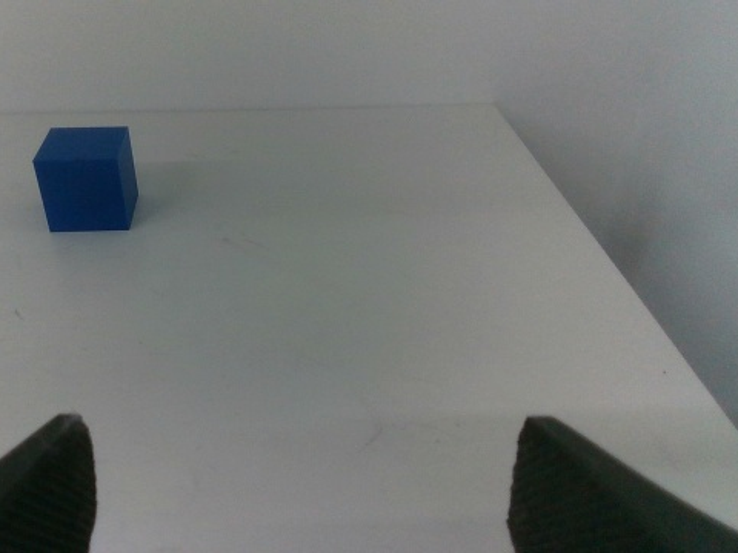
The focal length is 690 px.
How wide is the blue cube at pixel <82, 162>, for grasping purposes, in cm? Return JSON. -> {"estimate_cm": 6.2}
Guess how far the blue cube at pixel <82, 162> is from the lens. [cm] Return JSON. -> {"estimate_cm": 42.7}
